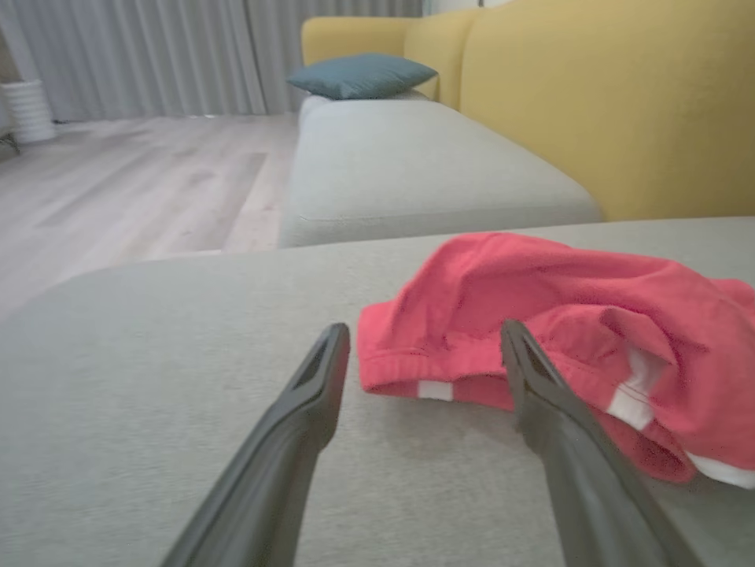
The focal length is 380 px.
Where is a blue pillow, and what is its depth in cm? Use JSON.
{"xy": [368, 75], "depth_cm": 152.4}
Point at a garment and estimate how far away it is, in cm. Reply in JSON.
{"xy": [717, 398], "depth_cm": 16.1}
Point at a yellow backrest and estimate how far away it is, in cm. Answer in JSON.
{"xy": [664, 97], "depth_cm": 57.9}
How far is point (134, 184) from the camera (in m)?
1.721
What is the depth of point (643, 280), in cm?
18.7
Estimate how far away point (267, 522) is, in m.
0.057
